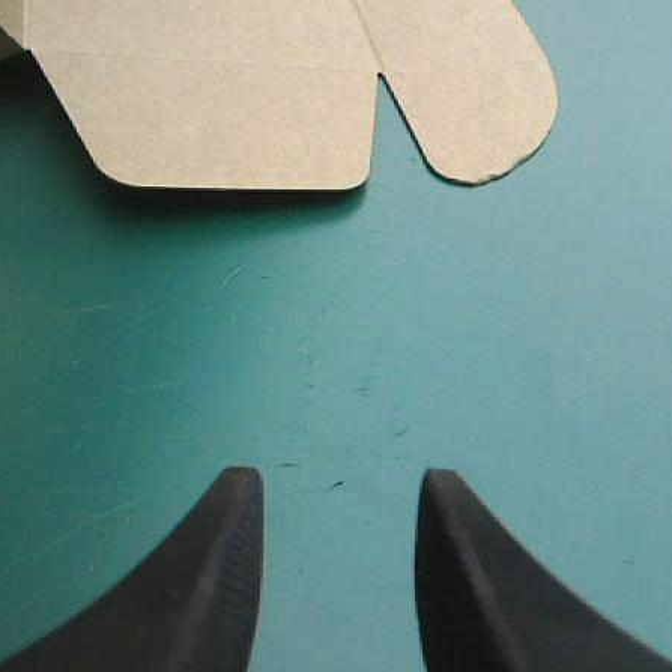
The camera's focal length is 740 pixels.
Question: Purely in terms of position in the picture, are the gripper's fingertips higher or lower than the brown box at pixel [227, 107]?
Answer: lower

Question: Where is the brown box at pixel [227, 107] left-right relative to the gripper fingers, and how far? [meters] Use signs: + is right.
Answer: -0.054

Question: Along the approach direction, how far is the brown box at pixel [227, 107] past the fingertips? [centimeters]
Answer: 28.1

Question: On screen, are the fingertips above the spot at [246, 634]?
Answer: yes

